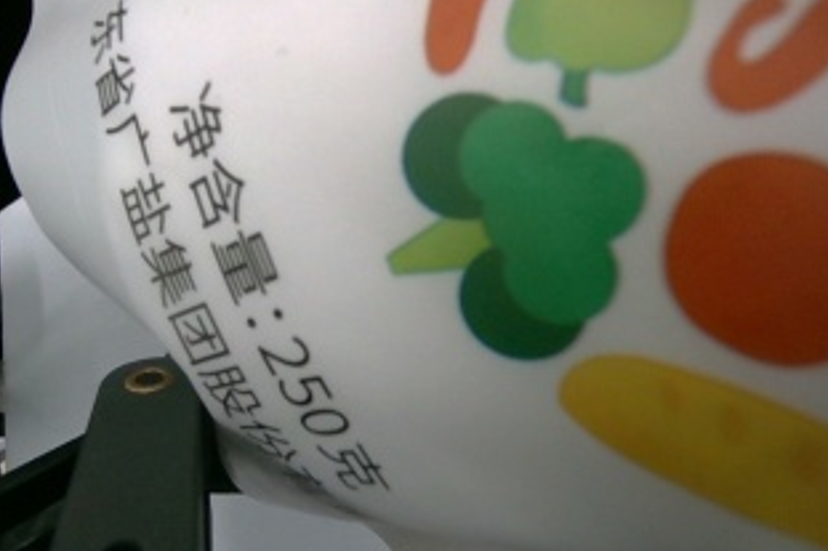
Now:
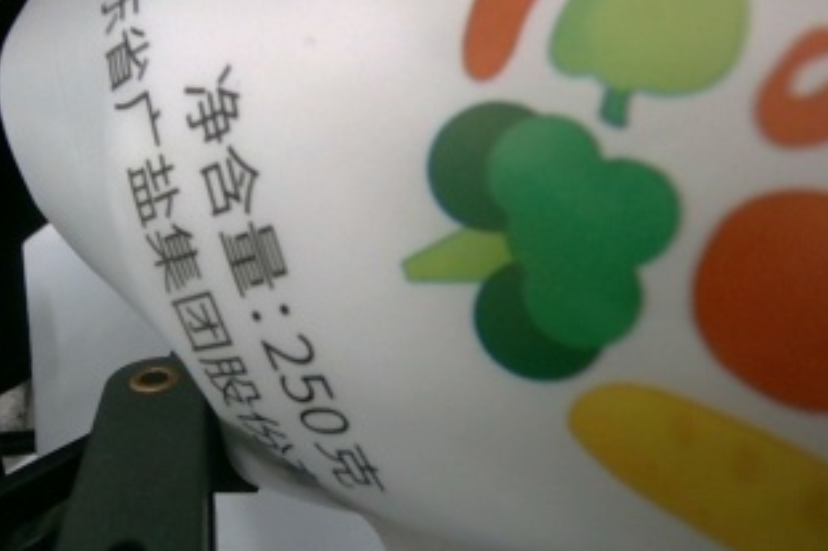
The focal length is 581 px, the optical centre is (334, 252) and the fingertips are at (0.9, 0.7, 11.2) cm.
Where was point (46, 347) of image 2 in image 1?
[27, 316]
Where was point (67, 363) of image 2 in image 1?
[52, 332]
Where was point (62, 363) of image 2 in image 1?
[47, 332]
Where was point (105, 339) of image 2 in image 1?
[90, 308]
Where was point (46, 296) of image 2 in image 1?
[32, 262]
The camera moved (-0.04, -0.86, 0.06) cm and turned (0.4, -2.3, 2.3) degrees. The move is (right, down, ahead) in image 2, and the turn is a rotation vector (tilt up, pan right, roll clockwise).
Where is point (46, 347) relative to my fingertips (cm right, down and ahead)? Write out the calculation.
Same point in image 1: (27, 316)
Lens distortion: small
With the camera's turn undone = (27, 316) rotated by (-0.4, 2.3, -2.3) degrees = (59, 330)
Parallax in y = 330 - 347 = -17 px
Pixels from centre = 330 - 252 = 78 px
Depth = (focal length * move down - pixels from centre * move ahead) / parallax = (581 * (-0.86) - 78 * 0.06) / (-17) = (-499.66 - 4.68) / (-17) = -504.34 / (-17) = 29.7 cm
Right of the camera = (x - centre x) * depth / focal length = (46 - 334) * 29.7 / 581 = -14.7 cm
Down from the camera = (y - centre y) * depth / focal length = (347 - 252) * 29.7 / 581 = 4.9 cm
From the fingertips = (right, down, depth) - fingertips = (-14.7, 4.9, 29.7) - (0.9, 0.7, 11.2) = (-15.6, 4.2, 18.5) cm
If I closed now, would that point be between the fingertips? no
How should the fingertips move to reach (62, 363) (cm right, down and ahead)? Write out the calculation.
Same point in image 1: (47, 332)
Lens distortion: small
With the camera's turn undone = (47, 332) rotated by (-0.4, 2.3, -2.3) degrees = (79, 345)
Parallax in y = 345 - 363 = -18 px
Pixels from centre = 345 - 252 = 93 px
Depth = (focal length * move down - pixels from centre * move ahead) / parallax = (581 * (-0.86) - 93 * 0.06) / (-18) = (-499.66 - 5.58) / (-18) = -505.24 / (-18) = 28.1 cm
Right of the camera = (x - centre x) * depth / focal length = (62 - 334) * 28.1 / 581 = -13.2 cm
Down from the camera = (y - centre y) * depth / focal length = (363 - 252) * 28.1 / 581 = 5.4 cm
From the fingertips = (right, down, depth) - fingertips = (-13.2, 5.4, 28.1) - (0.9, 0.7, 11.2) = (-14.1, 4.7, 16.9) cm
If I closed now, would that point be between the fingertips? no
